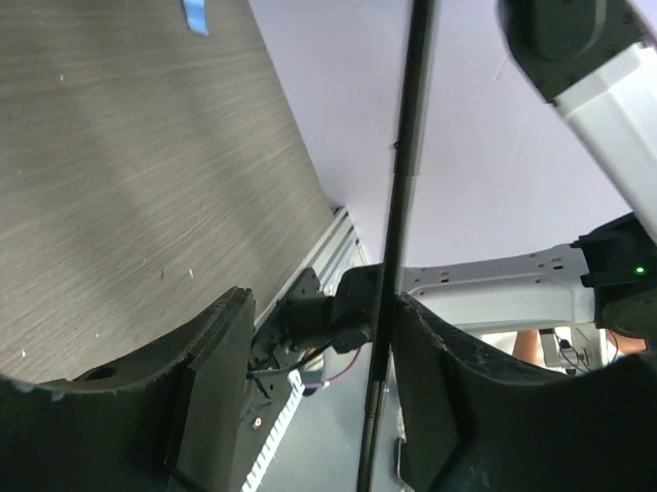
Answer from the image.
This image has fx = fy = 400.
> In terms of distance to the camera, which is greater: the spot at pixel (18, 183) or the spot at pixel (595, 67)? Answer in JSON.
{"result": "spot at pixel (18, 183)"}
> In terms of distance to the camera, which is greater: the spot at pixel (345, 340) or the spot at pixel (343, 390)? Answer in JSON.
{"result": "spot at pixel (343, 390)"}
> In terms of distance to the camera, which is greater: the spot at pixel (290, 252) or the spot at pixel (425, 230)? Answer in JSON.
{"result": "spot at pixel (425, 230)"}
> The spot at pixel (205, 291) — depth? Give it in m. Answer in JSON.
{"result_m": 0.410}
